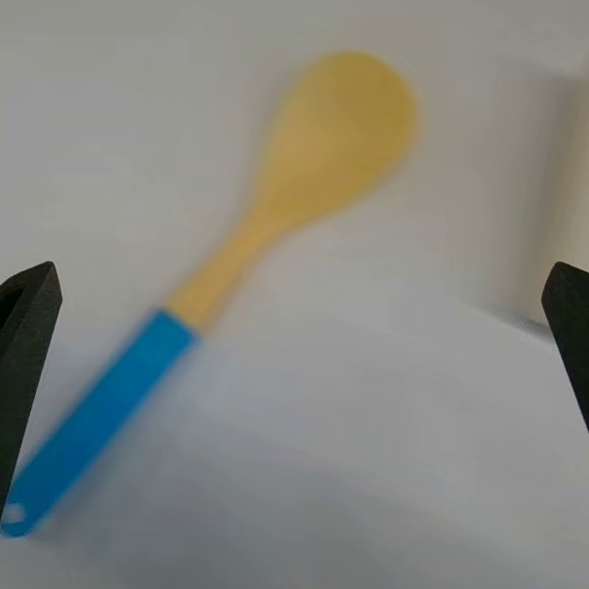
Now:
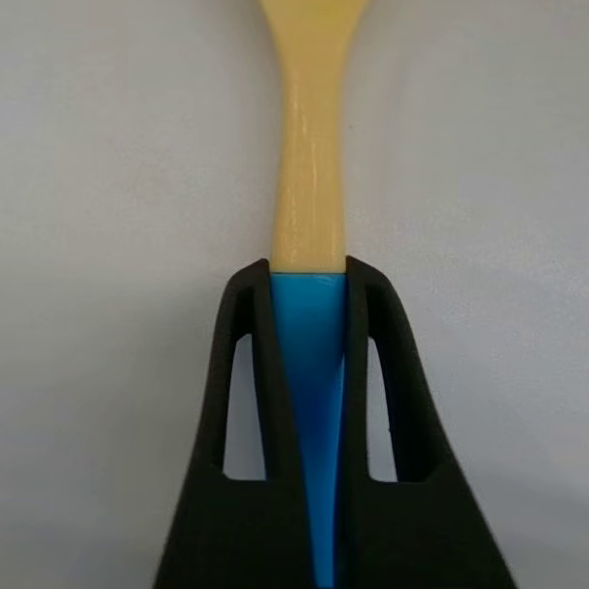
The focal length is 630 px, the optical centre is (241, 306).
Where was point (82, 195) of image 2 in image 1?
out of view
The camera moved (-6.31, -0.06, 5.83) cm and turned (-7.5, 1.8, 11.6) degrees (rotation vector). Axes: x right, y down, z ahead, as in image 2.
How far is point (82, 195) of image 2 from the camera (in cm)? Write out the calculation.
In image 1: out of view, so can't triangulate
Estimated depth ≈ 15.3 cm
